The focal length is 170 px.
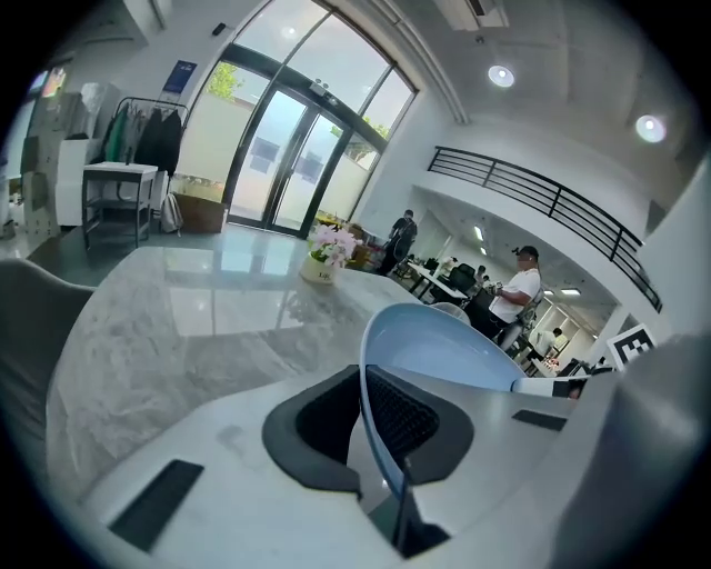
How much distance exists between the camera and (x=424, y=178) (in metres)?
3.709

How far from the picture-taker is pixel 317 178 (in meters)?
2.809

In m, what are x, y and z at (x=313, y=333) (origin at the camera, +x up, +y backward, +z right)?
(-0.108, -0.348, -0.097)

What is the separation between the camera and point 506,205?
2483 millimetres

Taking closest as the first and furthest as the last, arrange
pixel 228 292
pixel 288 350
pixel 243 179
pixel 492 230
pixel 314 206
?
pixel 288 350 → pixel 228 292 → pixel 243 179 → pixel 314 206 → pixel 492 230

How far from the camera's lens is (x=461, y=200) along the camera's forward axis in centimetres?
310.9

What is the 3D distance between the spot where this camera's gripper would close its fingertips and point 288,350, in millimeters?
230

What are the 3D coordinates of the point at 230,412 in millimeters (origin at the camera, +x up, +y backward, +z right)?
(-162, -148, -161)

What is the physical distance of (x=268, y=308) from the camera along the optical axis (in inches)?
13.69

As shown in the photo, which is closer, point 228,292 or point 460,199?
point 228,292

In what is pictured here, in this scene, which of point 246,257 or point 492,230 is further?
point 492,230

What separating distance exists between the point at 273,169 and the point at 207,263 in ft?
9.328

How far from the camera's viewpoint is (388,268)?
373.0cm

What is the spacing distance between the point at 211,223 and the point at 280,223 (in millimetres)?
1296

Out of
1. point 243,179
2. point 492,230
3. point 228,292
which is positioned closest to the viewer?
point 228,292

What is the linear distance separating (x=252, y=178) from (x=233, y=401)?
3.153 meters

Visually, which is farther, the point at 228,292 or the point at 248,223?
the point at 248,223

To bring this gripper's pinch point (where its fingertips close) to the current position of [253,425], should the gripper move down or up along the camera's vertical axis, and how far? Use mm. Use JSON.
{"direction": "down", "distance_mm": 123}

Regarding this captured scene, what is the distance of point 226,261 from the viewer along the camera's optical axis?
1.351 feet

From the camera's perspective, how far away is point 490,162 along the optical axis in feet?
8.794

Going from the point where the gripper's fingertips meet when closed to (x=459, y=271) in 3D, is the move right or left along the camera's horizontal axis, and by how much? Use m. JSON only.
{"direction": "right", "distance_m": 1.825}

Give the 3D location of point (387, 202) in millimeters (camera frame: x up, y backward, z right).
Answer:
(1949, -3774, 679)

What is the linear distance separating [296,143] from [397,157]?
7.141ft

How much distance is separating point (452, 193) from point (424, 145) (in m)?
1.481

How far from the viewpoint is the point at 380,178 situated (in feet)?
10.797

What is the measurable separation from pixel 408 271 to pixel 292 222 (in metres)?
4.025

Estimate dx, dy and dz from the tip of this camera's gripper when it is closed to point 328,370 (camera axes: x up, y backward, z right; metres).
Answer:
(-0.104, -0.173, -0.063)
